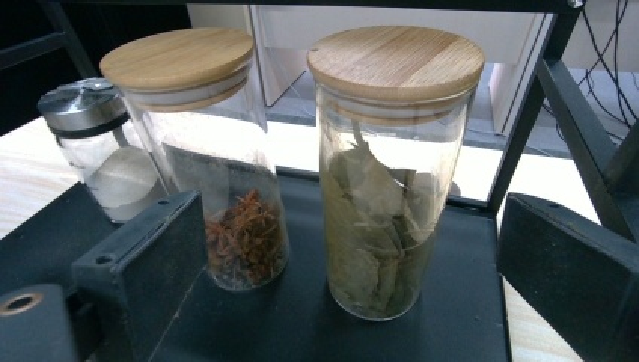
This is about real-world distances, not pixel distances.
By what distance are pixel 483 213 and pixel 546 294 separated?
0.21 meters

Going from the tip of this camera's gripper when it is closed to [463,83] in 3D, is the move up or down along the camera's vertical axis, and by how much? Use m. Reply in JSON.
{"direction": "up", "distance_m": 0.039}

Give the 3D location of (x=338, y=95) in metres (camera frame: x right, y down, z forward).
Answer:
(0.007, -0.031, 0.119)

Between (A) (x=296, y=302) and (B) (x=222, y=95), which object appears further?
(A) (x=296, y=302)

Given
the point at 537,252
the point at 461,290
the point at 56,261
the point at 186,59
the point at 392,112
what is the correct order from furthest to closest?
the point at 56,261
the point at 461,290
the point at 186,59
the point at 392,112
the point at 537,252

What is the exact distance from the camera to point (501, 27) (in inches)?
50.14

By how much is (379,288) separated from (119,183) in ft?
0.69

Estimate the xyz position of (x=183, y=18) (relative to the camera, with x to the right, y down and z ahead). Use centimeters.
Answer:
(-49.0, -58.4, 117.3)

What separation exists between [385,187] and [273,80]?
170.8 centimetres

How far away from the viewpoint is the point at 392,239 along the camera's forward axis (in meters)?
0.16

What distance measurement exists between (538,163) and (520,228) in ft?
1.03

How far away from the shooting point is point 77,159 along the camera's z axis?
237 millimetres

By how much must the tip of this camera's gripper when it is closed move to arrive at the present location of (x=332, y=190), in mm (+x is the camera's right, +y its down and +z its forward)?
(-2, -2, 45)

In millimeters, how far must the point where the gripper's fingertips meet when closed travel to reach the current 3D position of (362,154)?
28

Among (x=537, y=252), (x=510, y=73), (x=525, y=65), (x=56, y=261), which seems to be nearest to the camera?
(x=537, y=252)

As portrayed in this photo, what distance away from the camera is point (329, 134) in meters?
0.14

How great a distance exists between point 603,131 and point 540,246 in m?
0.09

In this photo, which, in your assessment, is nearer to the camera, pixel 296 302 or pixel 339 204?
pixel 339 204

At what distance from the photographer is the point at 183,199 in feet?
0.28

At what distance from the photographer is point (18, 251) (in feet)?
0.87

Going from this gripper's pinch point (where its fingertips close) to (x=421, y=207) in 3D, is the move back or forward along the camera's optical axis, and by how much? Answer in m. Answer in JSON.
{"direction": "forward", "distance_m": 0.037}

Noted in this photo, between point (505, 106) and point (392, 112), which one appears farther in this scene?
point (505, 106)

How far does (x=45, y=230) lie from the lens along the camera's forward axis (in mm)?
281

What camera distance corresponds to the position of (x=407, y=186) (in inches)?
5.48

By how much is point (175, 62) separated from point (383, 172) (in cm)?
9.8

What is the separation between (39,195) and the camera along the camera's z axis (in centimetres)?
33.4

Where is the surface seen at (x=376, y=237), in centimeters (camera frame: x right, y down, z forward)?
(2.8, 2.7, 15.9)
